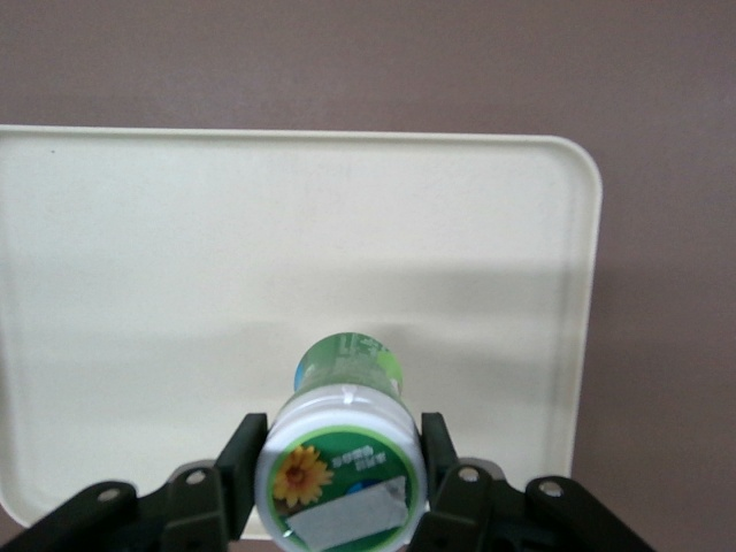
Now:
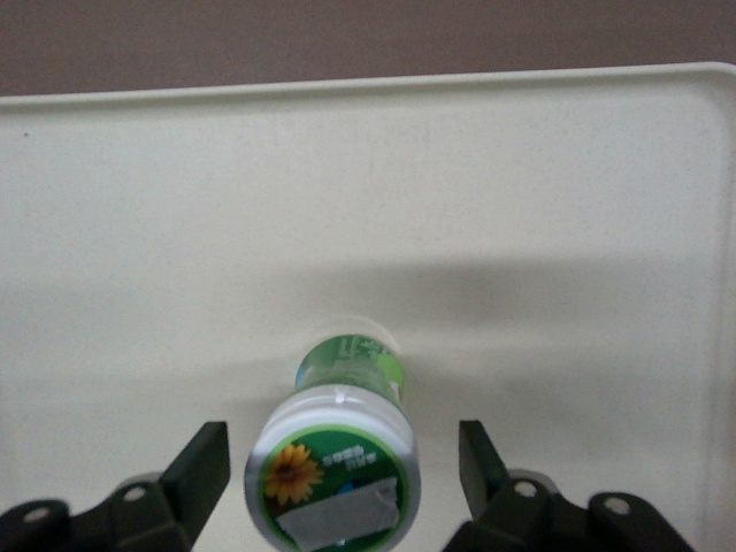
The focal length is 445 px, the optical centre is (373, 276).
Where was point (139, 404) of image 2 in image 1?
[126, 357]
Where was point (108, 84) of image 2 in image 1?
[115, 119]
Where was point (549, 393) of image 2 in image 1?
[432, 369]
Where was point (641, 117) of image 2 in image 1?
[506, 170]
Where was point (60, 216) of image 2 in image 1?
[74, 213]
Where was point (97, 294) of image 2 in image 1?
[98, 273]
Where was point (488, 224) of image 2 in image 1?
[391, 240]
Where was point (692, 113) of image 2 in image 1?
[544, 169]
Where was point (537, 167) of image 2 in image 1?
[429, 201]
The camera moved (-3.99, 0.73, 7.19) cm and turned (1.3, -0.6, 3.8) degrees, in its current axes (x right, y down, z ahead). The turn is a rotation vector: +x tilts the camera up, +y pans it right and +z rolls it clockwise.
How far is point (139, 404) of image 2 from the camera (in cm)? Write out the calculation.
Same point in image 1: (126, 357)
Lens distortion: small
With the camera's turn undone = (126, 357) rotated by (-1.3, 0.6, -3.8) degrees = (137, 383)
Parallax in y = 383 − 404 = -21 px
Pixels from centre = 383 − 276 = 107 px
Depth = (focal length × move down − pixels from centre × move ahead) / parallax = (445 × 0.73 − 107 × 7.19) / (-21) = (324.85 − 769.33) / (-21) = -444.48 / (-21) = 21.2 cm
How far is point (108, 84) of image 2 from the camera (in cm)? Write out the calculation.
Same point in image 1: (115, 119)
Lens distortion: small
With the camera's turn undone = (115, 119) rotated by (-1.3, 0.6, -3.8) degrees = (114, 148)
Parallax in y = 148 − 84 = 64 px
Pixels from centre = 148 − 276 = -128 px
Depth = (focal length × move down − pixels from centre × move ahead) / parallax = (445 × 0.73 − (-128) × 7.19) / 64 = (324.85 − (-920.32)) / 64 = 1245.17 / 64 = 19.5 cm
